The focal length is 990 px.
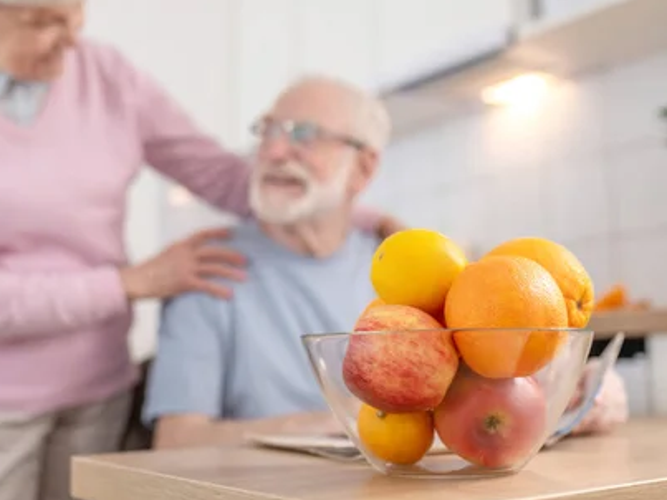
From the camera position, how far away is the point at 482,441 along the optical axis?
628 mm

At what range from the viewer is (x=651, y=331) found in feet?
5.64

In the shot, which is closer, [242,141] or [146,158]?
[146,158]

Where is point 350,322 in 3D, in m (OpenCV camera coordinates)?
(0.03, 0.11, 1.52)

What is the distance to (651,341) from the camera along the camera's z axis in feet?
5.70

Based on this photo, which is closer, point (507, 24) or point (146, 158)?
point (146, 158)

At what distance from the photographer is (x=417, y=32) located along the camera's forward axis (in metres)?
2.38

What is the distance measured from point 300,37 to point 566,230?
1.01 metres

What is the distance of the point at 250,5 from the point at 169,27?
1.07 ft

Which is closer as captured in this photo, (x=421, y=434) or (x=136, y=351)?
(x=421, y=434)

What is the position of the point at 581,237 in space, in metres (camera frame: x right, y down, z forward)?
(0.59, -0.03, 2.35)

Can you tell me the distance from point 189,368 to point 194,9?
2.31m

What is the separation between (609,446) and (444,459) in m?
0.24

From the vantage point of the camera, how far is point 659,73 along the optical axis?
7.19 feet

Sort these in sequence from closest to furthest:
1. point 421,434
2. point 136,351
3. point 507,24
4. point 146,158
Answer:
point 421,434 < point 146,158 < point 507,24 < point 136,351

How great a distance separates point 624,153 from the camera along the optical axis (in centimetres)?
227

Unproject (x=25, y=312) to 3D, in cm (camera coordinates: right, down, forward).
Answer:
(-43, 9, 137)

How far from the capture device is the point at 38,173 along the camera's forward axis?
145 cm

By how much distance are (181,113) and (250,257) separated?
34 centimetres

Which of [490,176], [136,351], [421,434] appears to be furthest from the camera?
[136,351]

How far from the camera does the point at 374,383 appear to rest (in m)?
0.62

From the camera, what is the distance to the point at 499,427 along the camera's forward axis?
625 mm

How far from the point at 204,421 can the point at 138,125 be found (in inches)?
22.4
